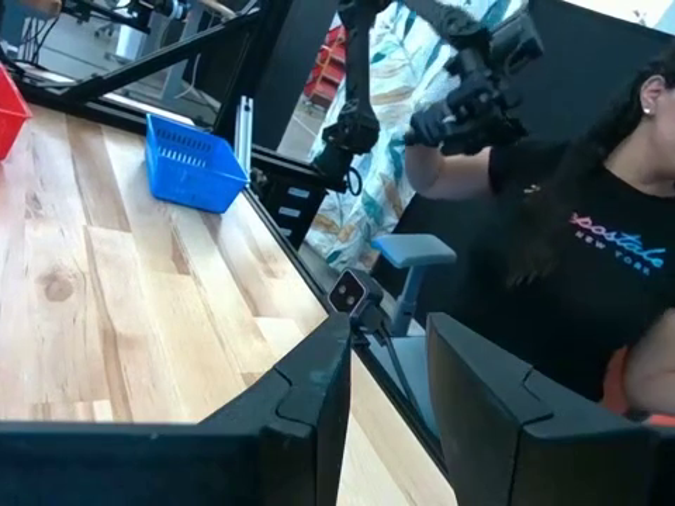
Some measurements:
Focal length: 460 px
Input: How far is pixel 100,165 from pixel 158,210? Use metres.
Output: Roughly 0.103 m in a straight line.
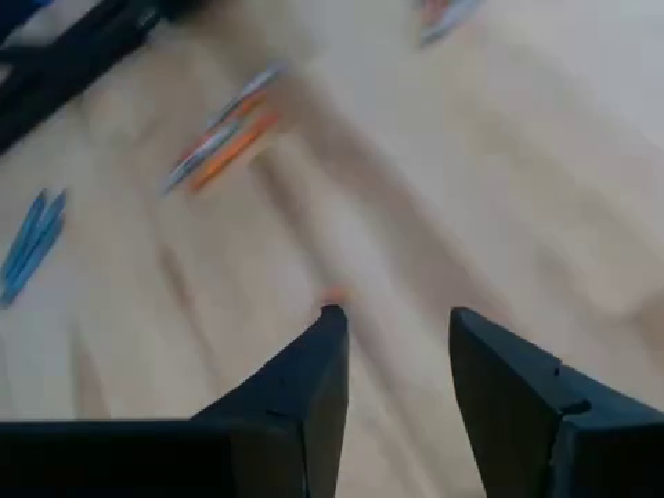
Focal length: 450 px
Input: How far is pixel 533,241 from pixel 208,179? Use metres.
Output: Roughly 0.251 m in a straight line.
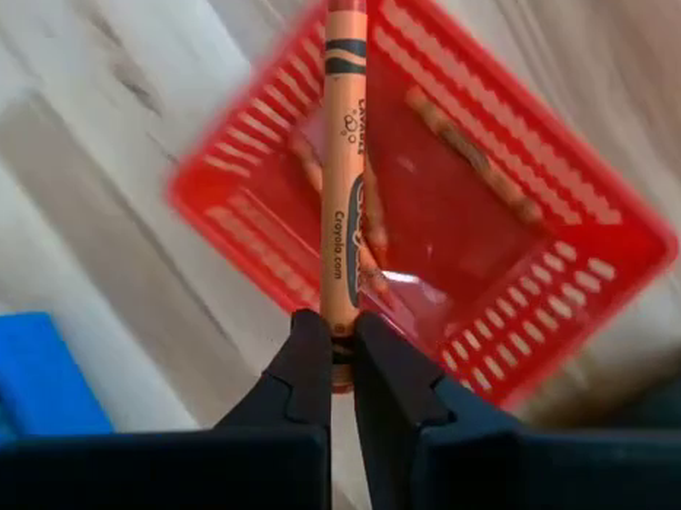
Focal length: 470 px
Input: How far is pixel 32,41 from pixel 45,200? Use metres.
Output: Roughly 0.077 m in a straight line.
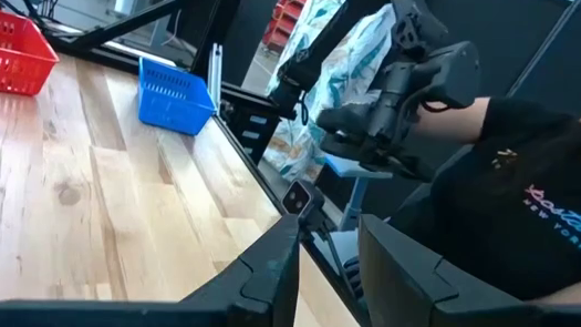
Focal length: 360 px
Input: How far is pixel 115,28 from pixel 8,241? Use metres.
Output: Roughly 0.489 m in a straight line.
